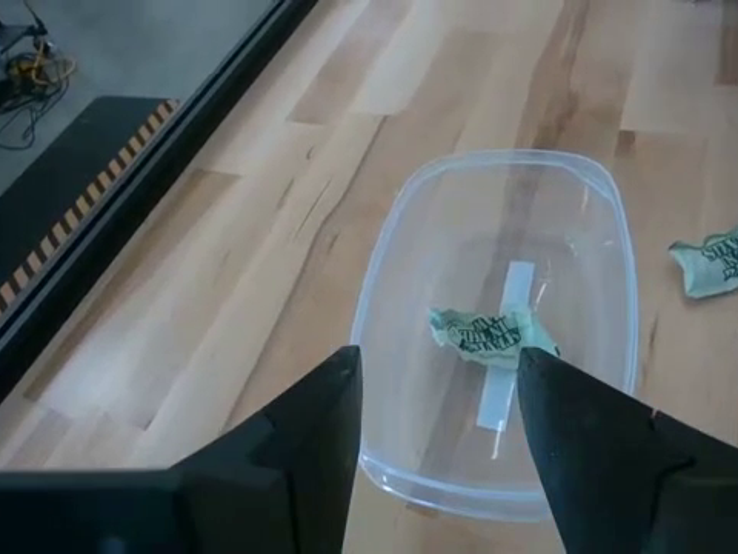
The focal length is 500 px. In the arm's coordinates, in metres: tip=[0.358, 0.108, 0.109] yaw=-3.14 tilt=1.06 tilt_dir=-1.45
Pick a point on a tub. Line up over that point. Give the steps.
Tub: pixel (600, 246)
Where the gripper would land: (479, 502)
Gap right in the picture ≈ 0.069 m
Gap up in the picture ≈ 0.108 m
Picture right, in the arm's axes = (cos(yaw), sin(yaw)) = (cos(-3.14), sin(-3.14)) = (-1.000, -0.002)
Picture up, in the arm's axes = (-sin(yaw), cos(yaw)) = (0.002, -1.000)
Move = gap right · picture right + gap up · picture up = 0.069 · (-1.000, -0.002) + 0.108 · (0.002, -1.000) = (-0.069, -0.108) m
Goal = tip + move = (0.358, 0.108) + (-0.069, -0.108) = (0.289, 0.000) m
Length of the move = √((-0.069)² + (-0.108)²) = 0.128 m
Lined up before the move (within 0.02 m)? 0.128 ≥ 0.02, so no
